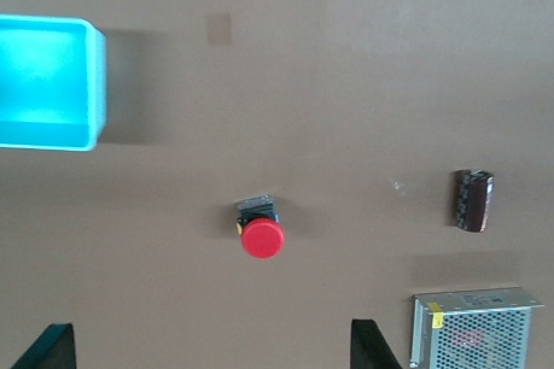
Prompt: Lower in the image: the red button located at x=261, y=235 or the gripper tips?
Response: The gripper tips.

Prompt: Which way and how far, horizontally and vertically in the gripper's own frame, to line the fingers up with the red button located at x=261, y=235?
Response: 2.4cm right, then 3.2cm down.

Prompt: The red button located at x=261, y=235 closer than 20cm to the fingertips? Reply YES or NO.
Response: NO.

